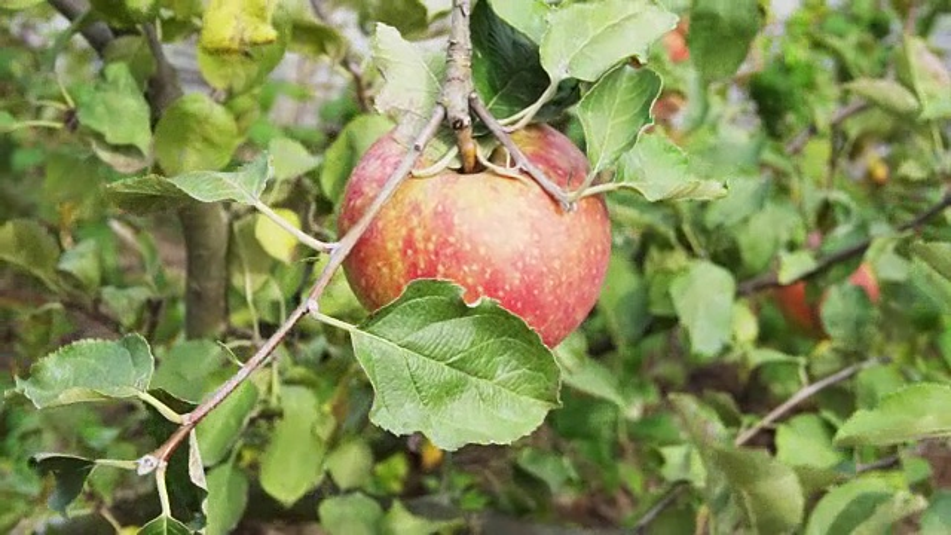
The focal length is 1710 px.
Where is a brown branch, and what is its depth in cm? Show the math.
Pixel: (305, 305)
Endpoints: (150, 471), (445, 112)
Size in pixels = √((445 − 150)² + (471 − 112)²) = 465 px
Actual size ≈ 12.0 cm
Distance from the camera = focal length × actual size / size in pixels = 1710 × 12.0 / 465 = 44.1 cm
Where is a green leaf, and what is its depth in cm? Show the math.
Pixel: (455, 369)
Endpoints: (351, 333), (557, 403)
Size in pixels = √((557 − 351)² + (403 − 333)²) = 218 px
Actual size ≈ 5.8 cm
Distance from the camera = focal length × actual size / size in pixels = 1710 × 5.8 / 218 = 45.5 cm
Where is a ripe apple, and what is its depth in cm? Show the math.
Pixel: (483, 234)
Endpoints: (341, 216), (608, 251)
Size in pixels = √((608 − 341)² + (251 − 216)²) = 269 px
Actual size ≈ 7.6 cm
Distance from the camera = focal length × actual size / size in pixels = 1710 × 7.6 / 269 = 48.3 cm
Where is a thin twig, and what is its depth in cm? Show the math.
Pixel: (807, 396)
Endpoints: (734, 442), (886, 357)
Size in pixels = √((886 − 734)² + (442 − 357)²) = 174 px
Actual size ≈ 8.0 cm
Distance from the camera = focal length × actual size / size in pixels = 1710 × 8.0 / 174 = 78.6 cm
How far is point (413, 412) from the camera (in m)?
0.452
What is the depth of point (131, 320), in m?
0.763
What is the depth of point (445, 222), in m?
0.473
